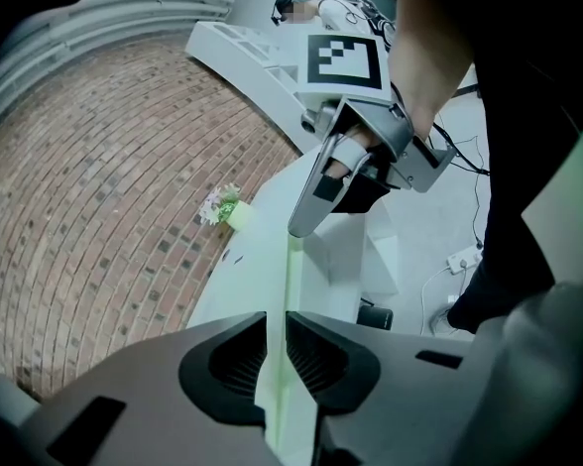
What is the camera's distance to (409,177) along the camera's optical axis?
0.11 m

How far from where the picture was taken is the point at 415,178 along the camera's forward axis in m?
0.10

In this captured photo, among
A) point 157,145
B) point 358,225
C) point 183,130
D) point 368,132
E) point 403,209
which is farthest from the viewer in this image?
point 403,209

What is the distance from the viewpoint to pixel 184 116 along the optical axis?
1.946ft

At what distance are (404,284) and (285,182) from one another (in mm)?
779

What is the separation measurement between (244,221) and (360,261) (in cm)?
51.5

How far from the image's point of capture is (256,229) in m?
0.49

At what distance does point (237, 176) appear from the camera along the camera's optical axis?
777 millimetres

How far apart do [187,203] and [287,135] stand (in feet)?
2.99

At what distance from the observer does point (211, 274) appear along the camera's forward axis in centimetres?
57.8

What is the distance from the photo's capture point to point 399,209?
2.907 feet

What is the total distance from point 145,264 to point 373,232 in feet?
3.62

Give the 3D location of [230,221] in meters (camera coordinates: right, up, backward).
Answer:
(-0.252, 0.048, -0.589)

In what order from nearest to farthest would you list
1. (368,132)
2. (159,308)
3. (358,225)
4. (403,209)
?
(368,132), (358,225), (159,308), (403,209)

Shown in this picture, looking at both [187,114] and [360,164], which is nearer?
[360,164]

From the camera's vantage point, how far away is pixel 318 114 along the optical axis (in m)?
0.11

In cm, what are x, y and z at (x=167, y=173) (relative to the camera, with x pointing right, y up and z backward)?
(-55.1, 27.5, -52.1)

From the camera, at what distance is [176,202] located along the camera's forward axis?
1.779ft

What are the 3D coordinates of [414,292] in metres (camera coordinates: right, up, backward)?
(0.626, -0.296, -0.609)

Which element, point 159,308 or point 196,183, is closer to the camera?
point 159,308

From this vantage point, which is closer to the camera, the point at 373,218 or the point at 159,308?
the point at 159,308

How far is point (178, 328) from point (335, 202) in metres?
0.72

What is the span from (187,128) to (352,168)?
0.93 m
